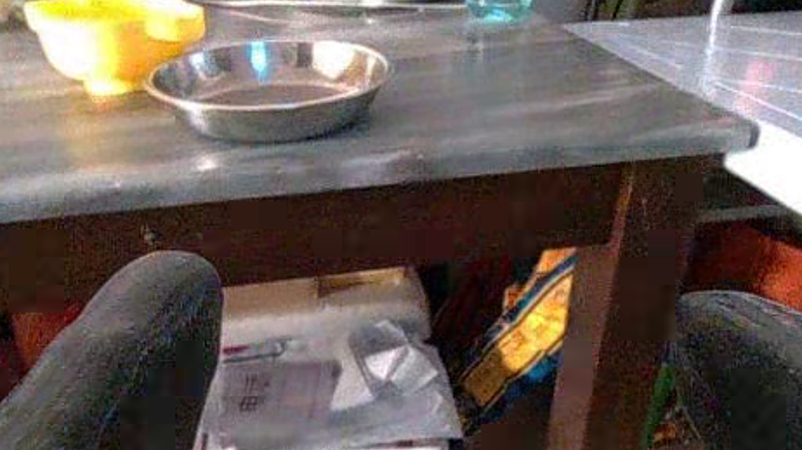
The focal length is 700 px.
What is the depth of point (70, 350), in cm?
7.3
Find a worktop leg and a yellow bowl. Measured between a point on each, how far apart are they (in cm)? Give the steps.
Worktop leg: pixel (627, 278), depth ≈ 53.7 cm
Yellow bowl: pixel (106, 40), depth ≈ 48.8 cm
Difference across the image ≈ 41.5 cm
Depth difference = 53.7 - 48.8 = 4.9 cm
Distance = √(difference across the image² + depth difference²) = √(41.5² + 4.9²) = 41.8 cm
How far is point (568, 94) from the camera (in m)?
0.52
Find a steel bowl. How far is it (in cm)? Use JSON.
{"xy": [261, 91], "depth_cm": 51.3}
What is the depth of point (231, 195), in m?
0.41
